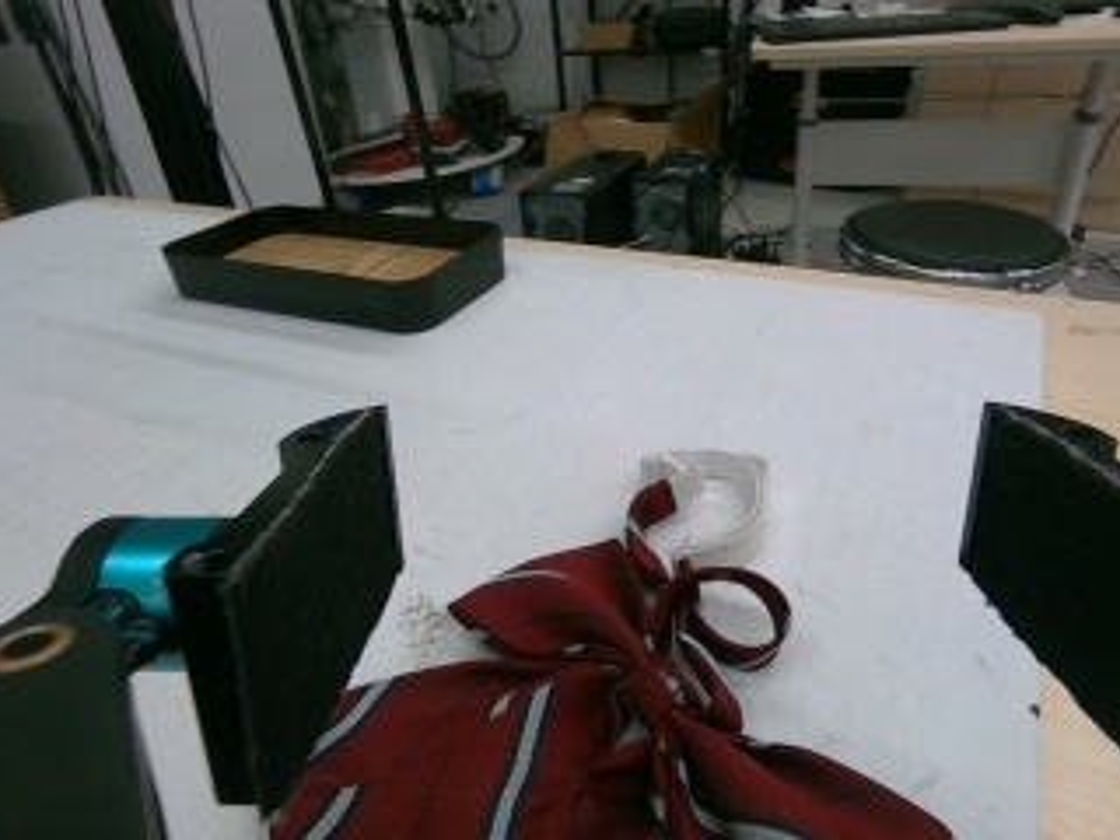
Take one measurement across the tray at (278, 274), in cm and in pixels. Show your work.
Real span ≈ 20.2 cm
Opposite edges: (165, 254), (497, 281)
Span in the image = √((497 − 165)² + (281 − 254)²) = 333 px
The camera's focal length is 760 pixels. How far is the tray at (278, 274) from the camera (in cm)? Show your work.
Distance = focal length × real span ÷ span in the image = 760 × 20.2 ÷ 333 = 46.1 cm
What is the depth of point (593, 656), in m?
0.196
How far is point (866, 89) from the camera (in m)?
2.177
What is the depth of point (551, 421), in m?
0.312
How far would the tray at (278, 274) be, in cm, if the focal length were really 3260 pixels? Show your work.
Distance = focal length × real span ÷ span in the image = 3260 × 20.2 ÷ 333 = 197.8 cm
